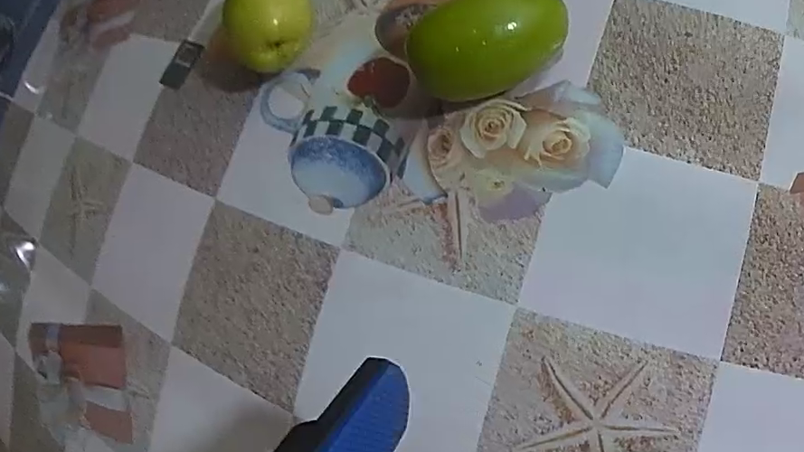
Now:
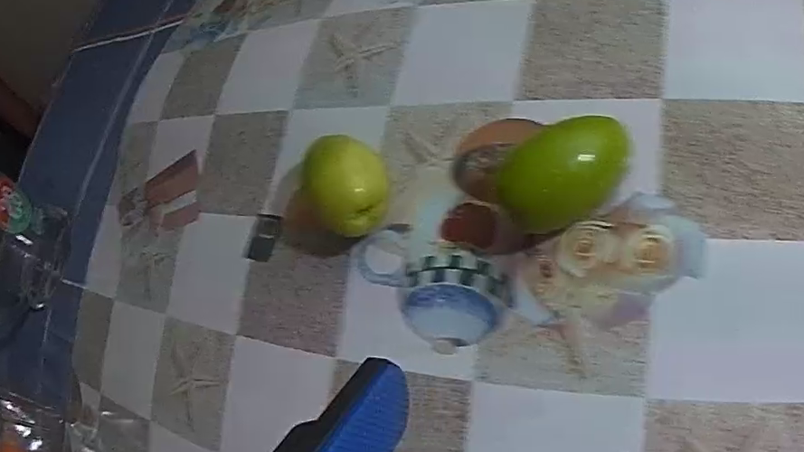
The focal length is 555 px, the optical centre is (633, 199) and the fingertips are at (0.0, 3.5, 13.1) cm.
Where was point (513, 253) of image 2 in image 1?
[416, 118]
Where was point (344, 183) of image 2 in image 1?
[262, 14]
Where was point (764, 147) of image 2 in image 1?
[716, 65]
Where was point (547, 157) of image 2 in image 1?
[470, 18]
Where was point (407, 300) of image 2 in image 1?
[297, 149]
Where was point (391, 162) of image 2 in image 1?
[321, 4]
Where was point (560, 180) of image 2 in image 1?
[479, 45]
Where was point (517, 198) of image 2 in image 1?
[424, 53]
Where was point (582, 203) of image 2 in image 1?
[499, 77]
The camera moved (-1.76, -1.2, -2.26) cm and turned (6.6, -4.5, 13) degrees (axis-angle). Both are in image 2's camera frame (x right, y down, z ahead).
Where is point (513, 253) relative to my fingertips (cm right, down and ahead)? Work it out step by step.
Same point in image 1: (416, 118)
Lens distortion: too large to triangulate
Estimated depth: about 21.5 cm
Right of the camera = (x - centre x) * depth / focal length = (513 - 633) * 21.5 / 555 = -4.6 cm
Down from the camera = (y - centre y) * depth / focal length = (253 - 199) * 21.5 / 555 = 2.1 cm
Offset = (right, down, depth) - fingertips = (-4.6, 2.1, 21.5) - (0.0, 3.5, 13.1) = (-4.6, -1.4, 8.4) cm
Between the fingers? no
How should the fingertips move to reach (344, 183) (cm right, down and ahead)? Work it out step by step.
Same point in image 1: (262, 14)
Lens distortion: too large to triangulate
Estimated depth: about 20.0 cm
Right of the camera: about -11.5 cm
Down from the camera: about -0.6 cm
Offset = (right, down, depth) - fingertips = (-11.5, -0.6, 20.0) - (0.0, 3.5, 13.1) = (-11.5, -4.1, 6.9) cm
Between the fingers? no
